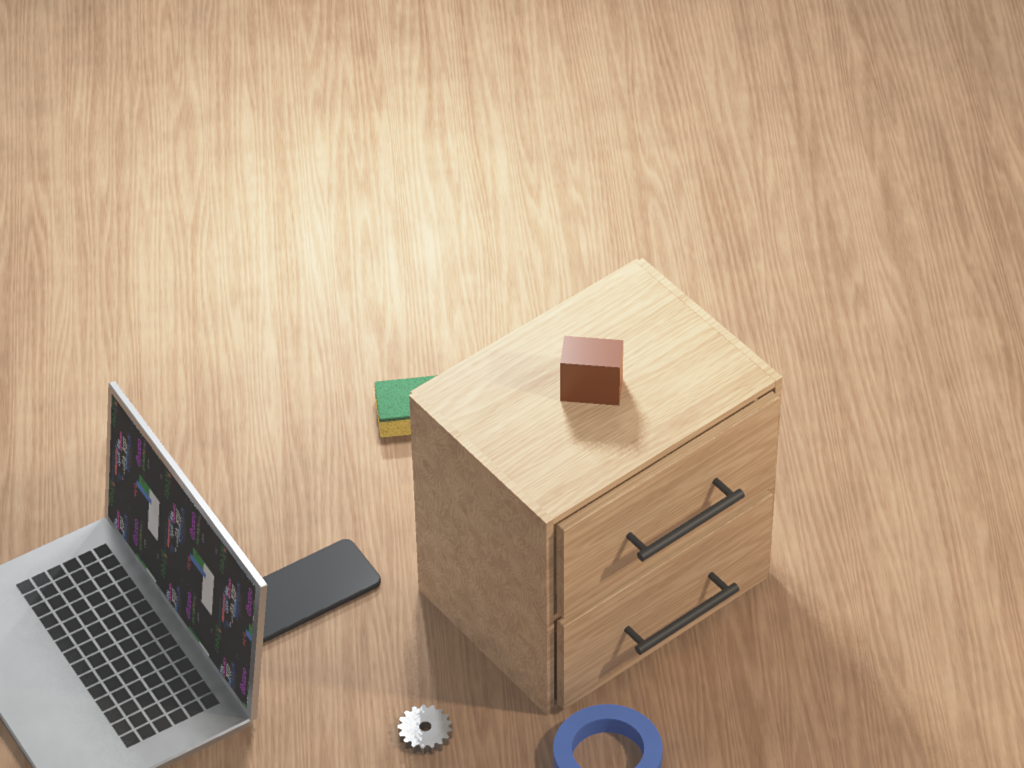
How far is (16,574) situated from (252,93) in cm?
82.2

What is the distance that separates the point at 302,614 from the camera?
3.775m

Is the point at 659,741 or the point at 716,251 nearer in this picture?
the point at 659,741

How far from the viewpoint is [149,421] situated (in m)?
3.981

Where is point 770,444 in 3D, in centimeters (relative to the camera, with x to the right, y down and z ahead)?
(27.1, 6.3, 363.1)

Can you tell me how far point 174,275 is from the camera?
13.587ft

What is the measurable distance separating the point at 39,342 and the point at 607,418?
2.742ft

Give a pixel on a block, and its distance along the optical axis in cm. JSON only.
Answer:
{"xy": [591, 370], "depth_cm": 353.0}

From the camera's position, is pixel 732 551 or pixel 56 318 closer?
pixel 732 551

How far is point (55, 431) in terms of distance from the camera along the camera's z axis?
3973mm

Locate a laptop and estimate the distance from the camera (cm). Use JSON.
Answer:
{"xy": [131, 622], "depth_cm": 376.4}

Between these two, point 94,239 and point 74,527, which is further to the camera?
point 94,239

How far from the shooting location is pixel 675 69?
4380mm

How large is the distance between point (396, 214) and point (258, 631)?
788 millimetres

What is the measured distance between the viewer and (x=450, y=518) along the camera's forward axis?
364.3 centimetres

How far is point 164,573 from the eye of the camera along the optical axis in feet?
12.334

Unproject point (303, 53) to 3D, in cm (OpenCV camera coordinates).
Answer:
(-26.5, -42.0, 440.9)

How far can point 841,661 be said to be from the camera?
3.733m

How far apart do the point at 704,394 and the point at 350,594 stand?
48.6cm
